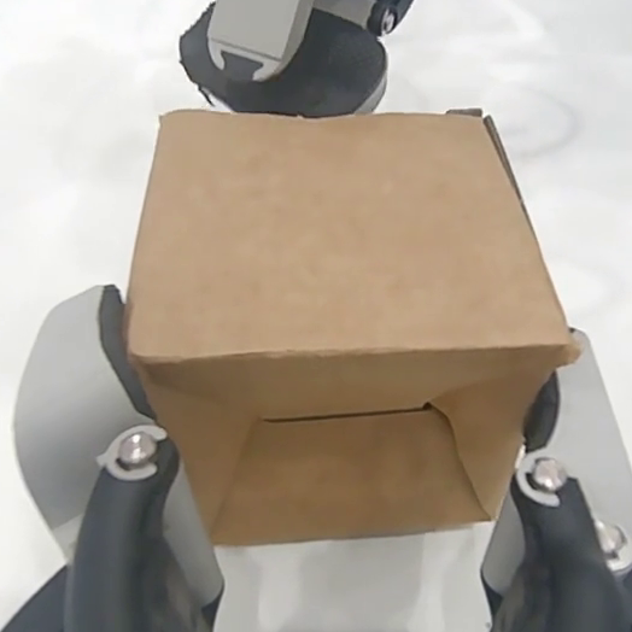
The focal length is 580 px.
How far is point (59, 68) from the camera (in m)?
0.293
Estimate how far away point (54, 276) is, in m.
0.210
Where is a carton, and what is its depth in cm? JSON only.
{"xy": [337, 230], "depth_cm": 11.1}
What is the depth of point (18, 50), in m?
0.300
